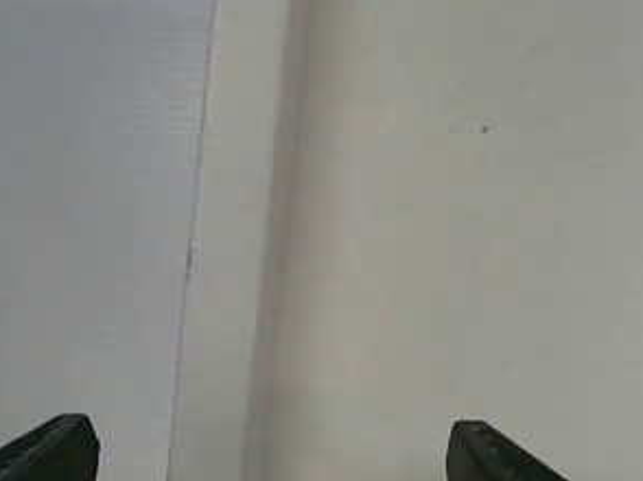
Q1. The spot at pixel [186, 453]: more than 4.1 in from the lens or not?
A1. Yes

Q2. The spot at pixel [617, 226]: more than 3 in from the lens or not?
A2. Yes

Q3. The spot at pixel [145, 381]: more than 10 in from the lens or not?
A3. Yes

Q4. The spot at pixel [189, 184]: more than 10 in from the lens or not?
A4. Yes

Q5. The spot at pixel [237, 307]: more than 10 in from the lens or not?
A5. No

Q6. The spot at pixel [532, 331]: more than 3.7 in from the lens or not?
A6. Yes

